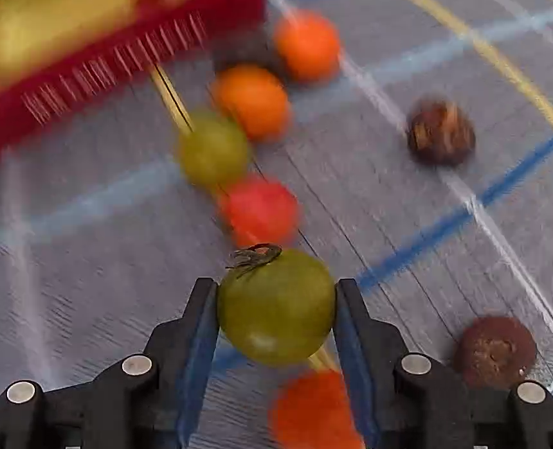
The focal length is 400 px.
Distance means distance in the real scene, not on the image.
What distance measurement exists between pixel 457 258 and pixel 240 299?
120mm

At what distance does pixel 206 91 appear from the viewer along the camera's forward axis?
22.8 centimetres

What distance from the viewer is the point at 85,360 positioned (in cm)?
15.5

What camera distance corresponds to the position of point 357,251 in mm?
182

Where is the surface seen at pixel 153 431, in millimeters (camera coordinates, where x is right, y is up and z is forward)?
(-23, -40, 65)

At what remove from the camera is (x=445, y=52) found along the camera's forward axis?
24.9 centimetres

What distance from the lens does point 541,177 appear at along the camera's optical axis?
0.659 ft

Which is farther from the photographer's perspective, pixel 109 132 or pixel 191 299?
pixel 109 132

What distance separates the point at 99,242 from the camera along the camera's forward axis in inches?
7.18

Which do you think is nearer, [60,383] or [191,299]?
[191,299]

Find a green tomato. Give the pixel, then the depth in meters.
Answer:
(278,308), 0.110 meters

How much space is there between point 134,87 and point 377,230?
0.17m

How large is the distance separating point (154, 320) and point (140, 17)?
0.538 feet

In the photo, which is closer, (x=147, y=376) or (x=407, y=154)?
(x=147, y=376)

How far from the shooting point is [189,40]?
229mm

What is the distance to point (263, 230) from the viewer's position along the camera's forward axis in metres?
0.16

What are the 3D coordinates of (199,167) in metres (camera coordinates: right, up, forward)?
(-0.035, 0.026, 0.176)

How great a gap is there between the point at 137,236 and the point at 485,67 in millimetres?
258
